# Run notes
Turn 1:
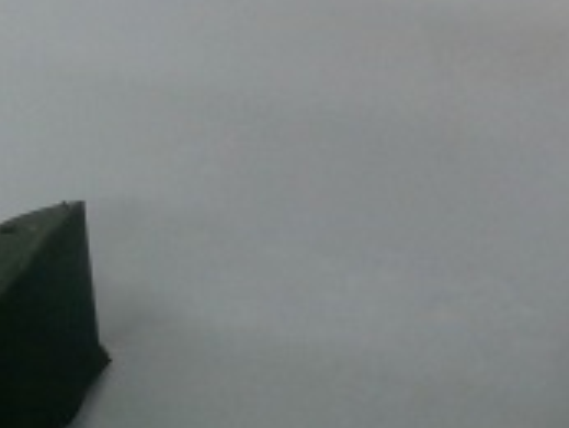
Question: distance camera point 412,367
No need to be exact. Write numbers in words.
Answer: ten centimetres

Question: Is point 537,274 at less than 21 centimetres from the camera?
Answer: yep

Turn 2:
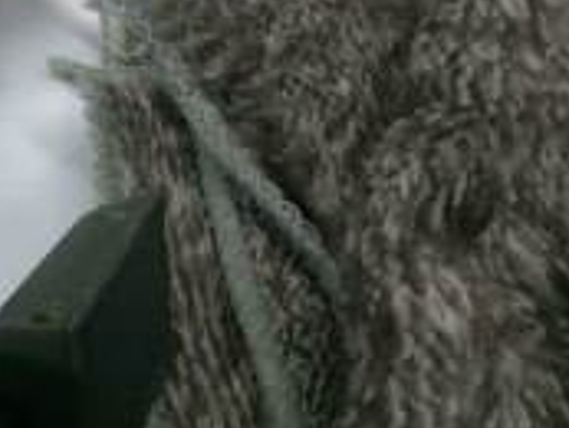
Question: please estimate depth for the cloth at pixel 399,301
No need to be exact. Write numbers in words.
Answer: nine centimetres

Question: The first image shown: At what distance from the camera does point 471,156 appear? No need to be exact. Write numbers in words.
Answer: twelve centimetres

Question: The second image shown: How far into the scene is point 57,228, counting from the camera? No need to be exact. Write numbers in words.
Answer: twelve centimetres

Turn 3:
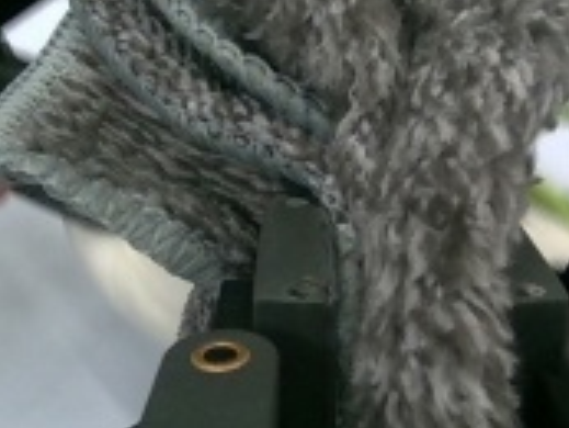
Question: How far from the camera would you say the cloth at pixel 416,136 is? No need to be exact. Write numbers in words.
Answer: eight centimetres

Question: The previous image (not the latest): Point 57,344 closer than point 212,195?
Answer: yep

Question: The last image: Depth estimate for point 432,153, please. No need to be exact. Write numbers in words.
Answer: eight centimetres

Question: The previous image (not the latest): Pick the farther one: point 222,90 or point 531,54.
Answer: point 222,90

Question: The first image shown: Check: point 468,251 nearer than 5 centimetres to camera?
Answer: nope

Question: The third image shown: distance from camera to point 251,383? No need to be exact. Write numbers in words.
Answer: seven centimetres

